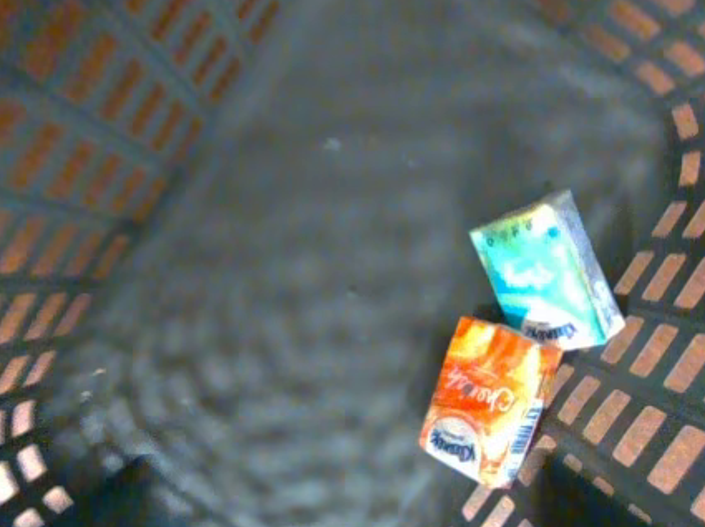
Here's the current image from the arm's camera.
The distance from the fingertips to the teal packet is 20.3 cm.
